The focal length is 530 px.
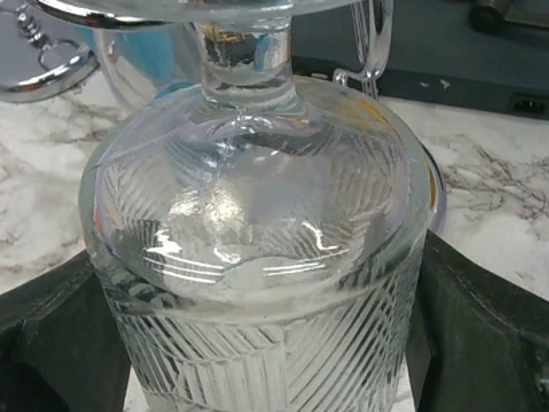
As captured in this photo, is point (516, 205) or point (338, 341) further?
point (516, 205)

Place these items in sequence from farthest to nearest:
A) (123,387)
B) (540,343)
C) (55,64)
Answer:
1. (55,64)
2. (123,387)
3. (540,343)

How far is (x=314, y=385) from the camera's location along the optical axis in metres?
0.09

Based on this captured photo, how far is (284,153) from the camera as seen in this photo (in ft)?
0.28

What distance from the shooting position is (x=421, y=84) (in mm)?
439

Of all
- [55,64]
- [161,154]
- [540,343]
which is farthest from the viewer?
[55,64]

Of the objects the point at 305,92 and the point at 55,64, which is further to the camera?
the point at 55,64

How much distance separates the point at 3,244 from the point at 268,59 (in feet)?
1.48

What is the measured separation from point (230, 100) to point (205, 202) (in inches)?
0.68

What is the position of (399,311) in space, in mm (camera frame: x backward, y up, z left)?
(-102, -20, -24)

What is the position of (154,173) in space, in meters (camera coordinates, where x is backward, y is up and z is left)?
(-0.087, 0.005, 0.020)

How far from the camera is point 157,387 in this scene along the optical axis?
0.339ft

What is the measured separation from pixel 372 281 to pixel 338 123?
0.089ft

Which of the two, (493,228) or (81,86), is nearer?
(493,228)

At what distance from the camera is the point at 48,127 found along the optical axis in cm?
50.8

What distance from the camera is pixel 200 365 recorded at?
3.58 inches

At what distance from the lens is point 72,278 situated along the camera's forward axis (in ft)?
0.35

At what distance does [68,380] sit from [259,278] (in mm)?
45

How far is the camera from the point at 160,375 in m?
0.10

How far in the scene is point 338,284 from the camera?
8.1cm

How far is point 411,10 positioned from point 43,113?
36.4cm

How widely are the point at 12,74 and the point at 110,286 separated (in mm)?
501

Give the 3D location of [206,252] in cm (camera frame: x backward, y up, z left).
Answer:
(-7.9, -0.7, 1.0)
